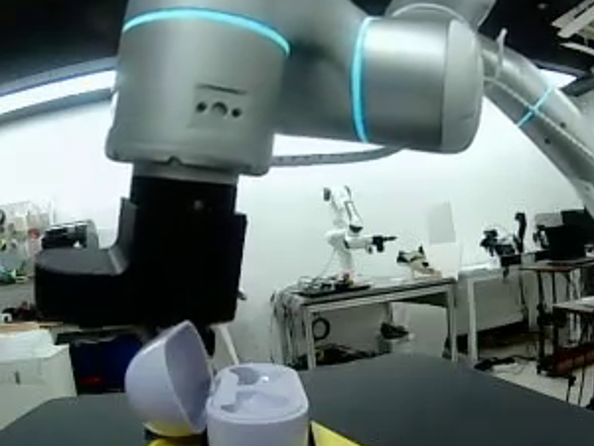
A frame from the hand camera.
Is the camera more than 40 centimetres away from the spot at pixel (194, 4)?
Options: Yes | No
No
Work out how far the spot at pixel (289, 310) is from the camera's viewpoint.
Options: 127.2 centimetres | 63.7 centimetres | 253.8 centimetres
253.8 centimetres
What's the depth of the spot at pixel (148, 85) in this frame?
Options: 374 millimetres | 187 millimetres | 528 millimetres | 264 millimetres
187 millimetres
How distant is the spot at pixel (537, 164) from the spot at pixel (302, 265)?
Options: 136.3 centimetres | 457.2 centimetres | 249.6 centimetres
249.6 centimetres
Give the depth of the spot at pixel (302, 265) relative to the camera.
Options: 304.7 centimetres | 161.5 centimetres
304.7 centimetres
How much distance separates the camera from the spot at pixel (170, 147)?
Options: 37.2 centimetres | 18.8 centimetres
18.8 centimetres
